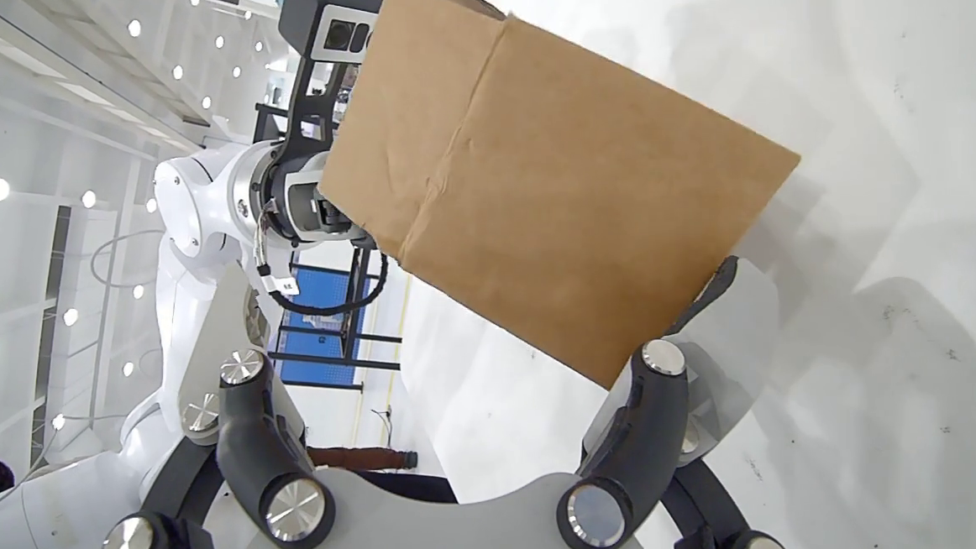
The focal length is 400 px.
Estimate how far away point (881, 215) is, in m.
0.099
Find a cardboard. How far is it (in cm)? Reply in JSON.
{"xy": [477, 206], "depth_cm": 12.4}
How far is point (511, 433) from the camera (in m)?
0.274
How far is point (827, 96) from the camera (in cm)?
11.7
